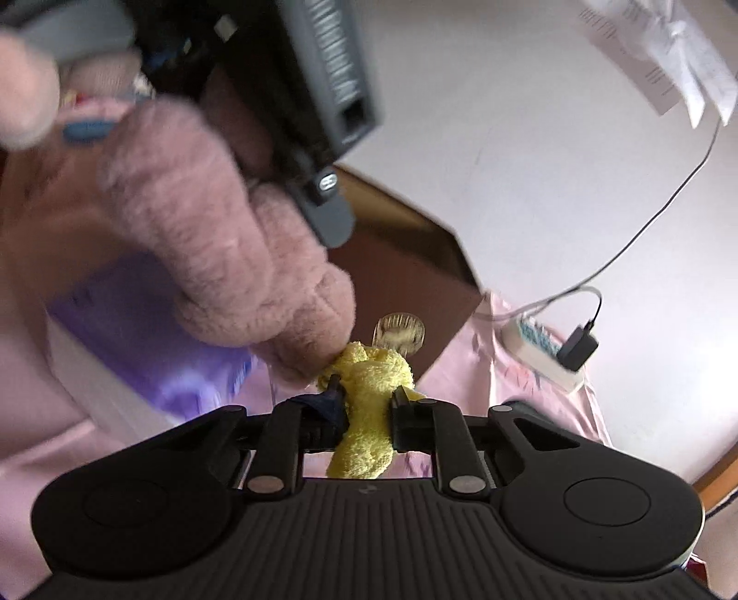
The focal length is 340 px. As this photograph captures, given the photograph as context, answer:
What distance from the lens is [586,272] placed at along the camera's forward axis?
0.643 metres

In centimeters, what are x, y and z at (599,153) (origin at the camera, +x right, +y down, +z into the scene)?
(47.6, -30.4, 54.6)

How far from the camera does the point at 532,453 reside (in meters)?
0.063

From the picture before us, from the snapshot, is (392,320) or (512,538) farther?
(392,320)

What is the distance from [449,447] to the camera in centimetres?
7.0

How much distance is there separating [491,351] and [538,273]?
12.26 inches

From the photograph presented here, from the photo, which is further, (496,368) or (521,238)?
(521,238)

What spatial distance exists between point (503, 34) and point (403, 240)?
1.689 ft

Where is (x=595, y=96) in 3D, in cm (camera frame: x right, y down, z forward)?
(46.7, -42.0, 50.2)

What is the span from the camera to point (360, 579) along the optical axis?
3.6cm

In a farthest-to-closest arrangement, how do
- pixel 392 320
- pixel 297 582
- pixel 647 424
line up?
pixel 647 424 > pixel 392 320 > pixel 297 582

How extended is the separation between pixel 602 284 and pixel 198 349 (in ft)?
2.546

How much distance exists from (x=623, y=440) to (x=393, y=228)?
93.0cm

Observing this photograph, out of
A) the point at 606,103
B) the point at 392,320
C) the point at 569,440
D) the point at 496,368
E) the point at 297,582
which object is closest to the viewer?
the point at 297,582

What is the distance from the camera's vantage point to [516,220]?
0.649 meters

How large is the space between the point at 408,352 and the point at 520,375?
0.816 ft

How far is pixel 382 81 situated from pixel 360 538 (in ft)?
2.448

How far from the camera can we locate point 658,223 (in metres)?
0.550

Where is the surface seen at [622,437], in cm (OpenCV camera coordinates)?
(74.6, 40.5, 74.7)

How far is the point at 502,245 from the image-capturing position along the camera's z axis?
67.5cm

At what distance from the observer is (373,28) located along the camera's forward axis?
56.4cm

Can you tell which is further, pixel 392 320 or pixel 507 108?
pixel 507 108

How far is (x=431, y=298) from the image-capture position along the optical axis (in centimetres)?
27.5
